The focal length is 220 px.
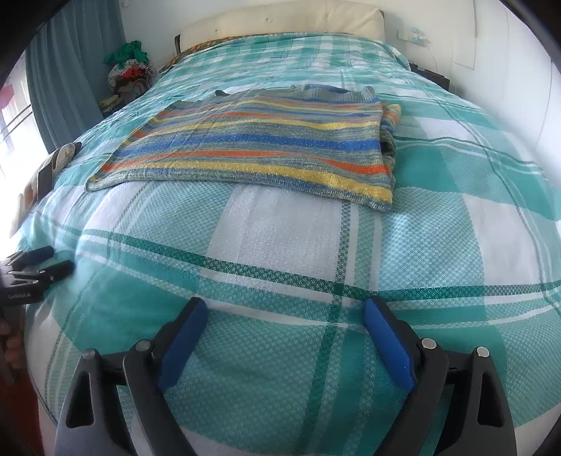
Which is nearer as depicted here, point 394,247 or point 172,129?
point 394,247

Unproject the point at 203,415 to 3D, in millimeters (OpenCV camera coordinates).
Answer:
(-34, 75, 65)

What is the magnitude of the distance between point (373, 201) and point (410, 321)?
0.234ft

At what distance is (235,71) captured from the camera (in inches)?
30.86

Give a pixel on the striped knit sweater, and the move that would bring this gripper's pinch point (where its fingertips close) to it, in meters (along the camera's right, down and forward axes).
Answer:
(259, 150), offset (-0.021, -0.112, 0.040)

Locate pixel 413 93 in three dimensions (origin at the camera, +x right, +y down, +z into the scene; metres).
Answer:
(0.247, -0.279, 0.281)

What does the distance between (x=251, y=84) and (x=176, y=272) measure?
1.480ft

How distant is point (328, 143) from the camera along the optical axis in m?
0.167

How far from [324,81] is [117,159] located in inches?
16.00

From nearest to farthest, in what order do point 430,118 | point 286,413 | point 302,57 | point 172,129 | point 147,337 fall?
point 286,413, point 147,337, point 430,118, point 172,129, point 302,57

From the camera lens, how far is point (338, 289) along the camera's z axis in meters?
0.097

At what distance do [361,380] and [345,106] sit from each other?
28.4 cm

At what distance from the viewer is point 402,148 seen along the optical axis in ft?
0.531

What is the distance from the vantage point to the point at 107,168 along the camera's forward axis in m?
0.224

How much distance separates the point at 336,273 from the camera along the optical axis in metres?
0.101

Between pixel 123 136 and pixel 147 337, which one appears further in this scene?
pixel 123 136

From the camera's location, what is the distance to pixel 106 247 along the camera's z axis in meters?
0.123

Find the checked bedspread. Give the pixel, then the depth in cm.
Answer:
(280, 245), 11.1 cm

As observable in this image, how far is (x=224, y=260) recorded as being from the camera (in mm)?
110
